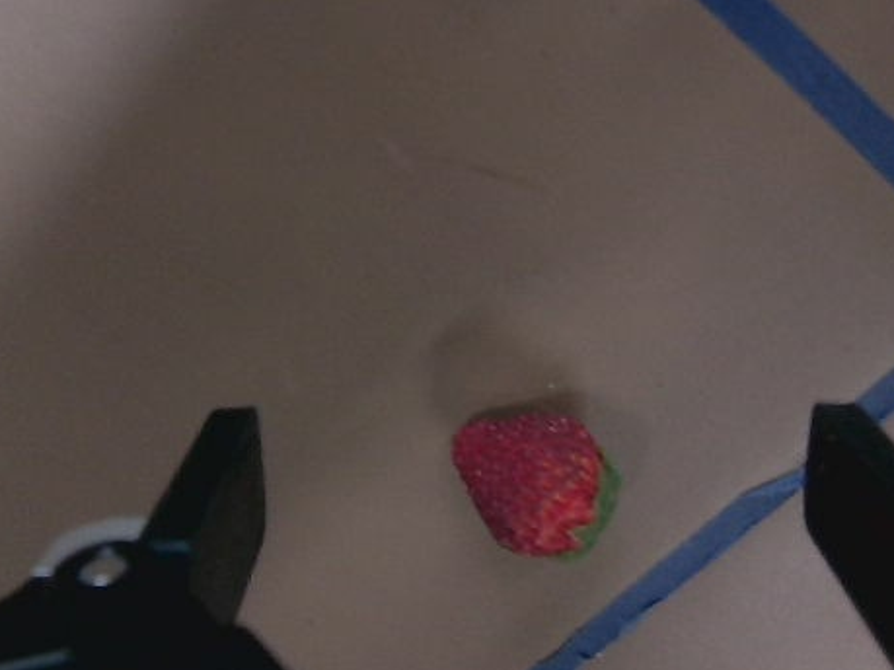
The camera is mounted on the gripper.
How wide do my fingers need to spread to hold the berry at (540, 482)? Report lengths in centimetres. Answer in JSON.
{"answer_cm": 3.2}
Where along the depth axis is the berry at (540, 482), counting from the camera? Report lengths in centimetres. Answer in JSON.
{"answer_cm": 19.8}
